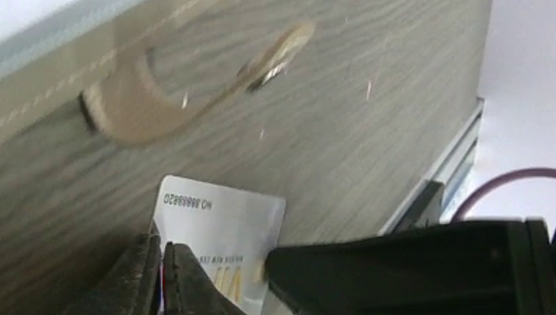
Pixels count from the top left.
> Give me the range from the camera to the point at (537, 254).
Around 18.4 cm
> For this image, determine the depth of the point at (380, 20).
Around 29.2 cm
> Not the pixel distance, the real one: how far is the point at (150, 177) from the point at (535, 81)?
Around 56.8 cm
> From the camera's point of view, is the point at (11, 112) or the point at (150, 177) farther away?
The point at (150, 177)
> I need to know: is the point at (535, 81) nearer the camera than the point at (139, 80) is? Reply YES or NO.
NO
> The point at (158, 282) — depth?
Around 13.7 cm
